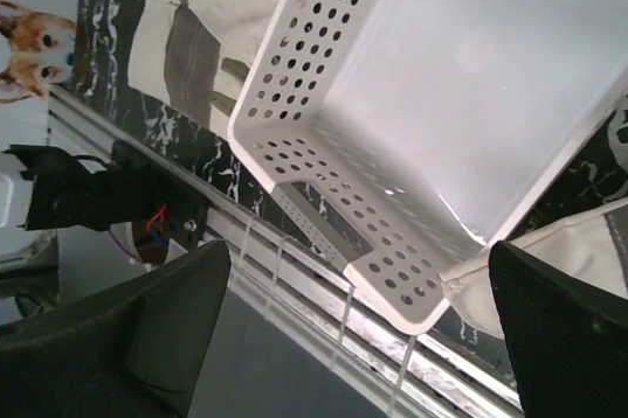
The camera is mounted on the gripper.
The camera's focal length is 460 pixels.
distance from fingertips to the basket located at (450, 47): 22 centimeters
